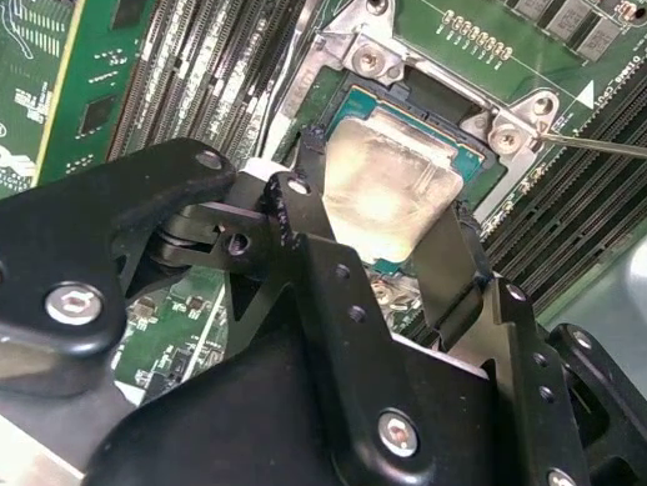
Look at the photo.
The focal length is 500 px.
Question: Need to know the nearer one: point (114, 204) or point (190, 280).
Answer: Point (114, 204).

Question: What's the spatial distance between point (254, 414) and point (396, 256)? I need it in centimetres. Round it.
Answer: 10 cm.

Question: Which is farther out, point (396, 256) or point (302, 439)?
Answer: Point (396, 256).

Question: What distance separates point (185, 151) from the camera? I need it in centimetres. Round it.
Answer: 10 cm.

Question: Is the gap between the camera and point (6, 123) smaller than 12 cm?
Answer: No.

Question: Based on this photo, what's the distance between point (190, 280) and point (185, 151)? I need it in centimetres. Round it.
Answer: 9 cm.

